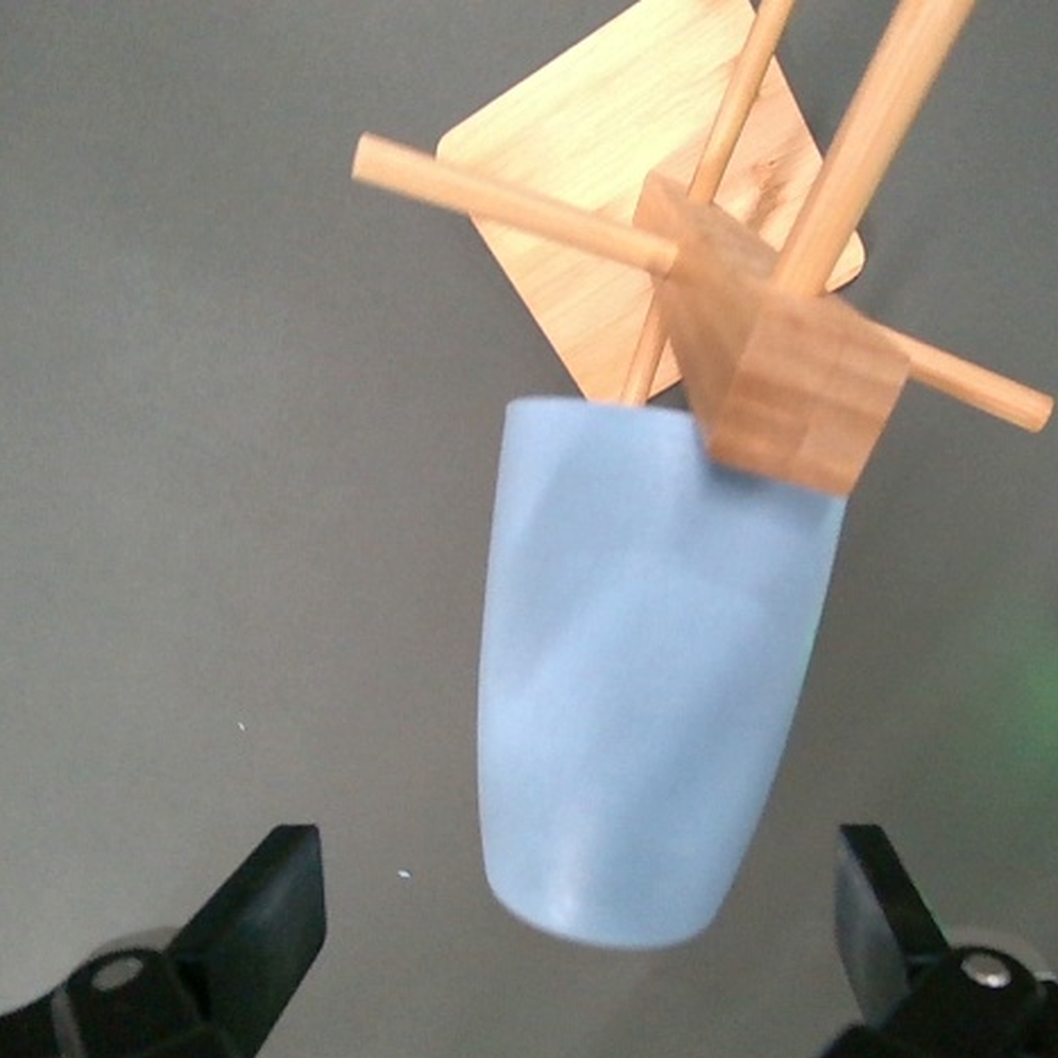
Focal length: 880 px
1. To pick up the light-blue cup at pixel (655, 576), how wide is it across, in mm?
About 66 mm.
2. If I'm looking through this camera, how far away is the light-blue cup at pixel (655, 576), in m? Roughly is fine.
About 0.16 m.
